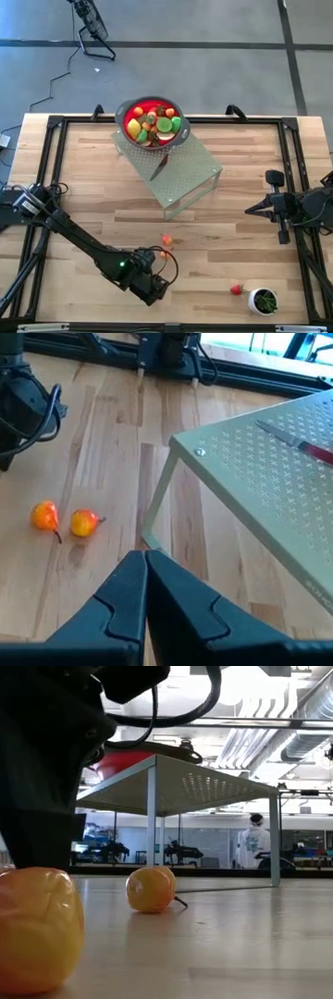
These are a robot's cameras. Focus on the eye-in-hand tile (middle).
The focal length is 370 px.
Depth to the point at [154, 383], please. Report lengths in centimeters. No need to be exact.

Roughly 70 cm from the viewpoint.

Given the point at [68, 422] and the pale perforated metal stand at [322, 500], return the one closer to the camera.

The pale perforated metal stand at [322, 500] is nearer the lens.

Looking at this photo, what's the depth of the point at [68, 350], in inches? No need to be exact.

It's 27 in away.

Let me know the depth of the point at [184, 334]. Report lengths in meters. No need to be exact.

Roughly 0.69 m from the viewpoint.

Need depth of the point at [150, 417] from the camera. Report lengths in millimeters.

621 mm, roughly.

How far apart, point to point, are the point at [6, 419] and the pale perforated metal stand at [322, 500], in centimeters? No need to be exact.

It's about 32 cm.

